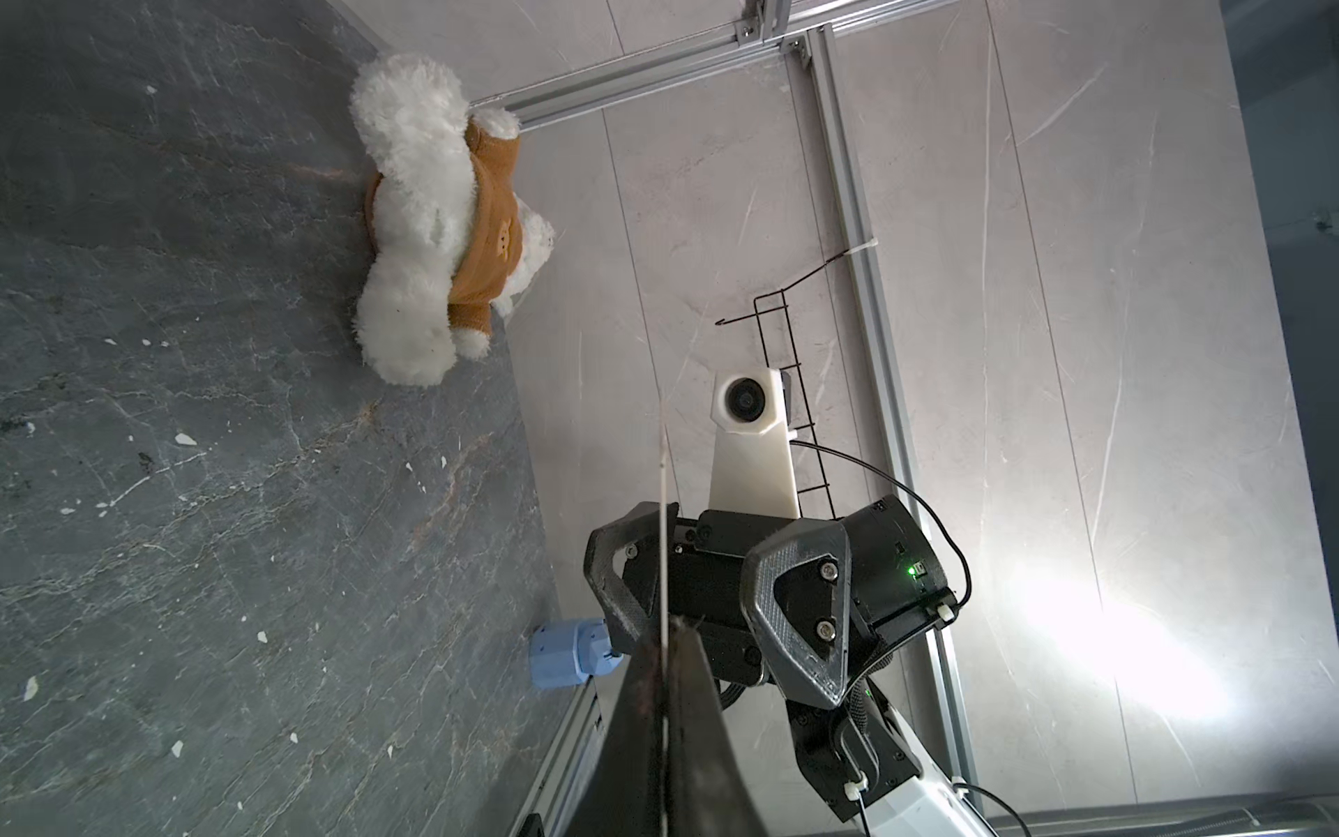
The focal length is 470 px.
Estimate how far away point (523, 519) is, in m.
0.571
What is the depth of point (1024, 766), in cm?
61.6
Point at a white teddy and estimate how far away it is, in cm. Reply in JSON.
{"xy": [415, 323], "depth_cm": 33.7}
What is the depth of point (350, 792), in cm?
28.6
